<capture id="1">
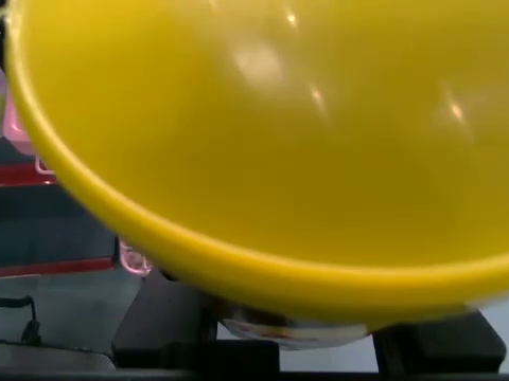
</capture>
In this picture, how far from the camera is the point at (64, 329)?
The depth is 0.979 metres.
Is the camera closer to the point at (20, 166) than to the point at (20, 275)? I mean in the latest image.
Yep.
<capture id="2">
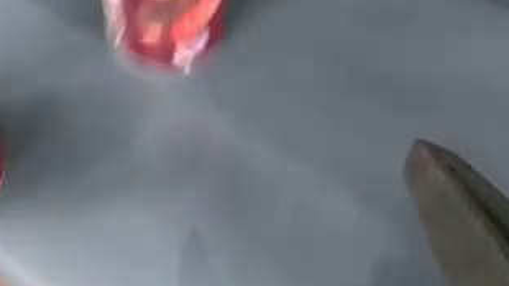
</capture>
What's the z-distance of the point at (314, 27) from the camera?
Maybe 0.329 metres.
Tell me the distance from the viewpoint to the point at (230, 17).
That's 0.325 metres.
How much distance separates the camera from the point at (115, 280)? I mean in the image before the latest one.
The point at (115, 280) sits about 1.031 metres away.
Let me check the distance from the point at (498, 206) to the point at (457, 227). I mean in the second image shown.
Close to 0.008 metres.
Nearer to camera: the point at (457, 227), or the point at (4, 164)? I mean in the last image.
Looks like the point at (457, 227).
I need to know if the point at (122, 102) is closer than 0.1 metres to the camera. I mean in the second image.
Nope.
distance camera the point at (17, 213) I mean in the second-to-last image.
0.927 metres from the camera.
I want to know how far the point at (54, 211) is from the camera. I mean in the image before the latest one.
Looks like 0.940 metres.
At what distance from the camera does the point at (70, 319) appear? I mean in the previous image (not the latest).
It's 0.990 metres away.
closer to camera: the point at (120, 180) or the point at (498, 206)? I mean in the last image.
The closer one is the point at (498, 206).
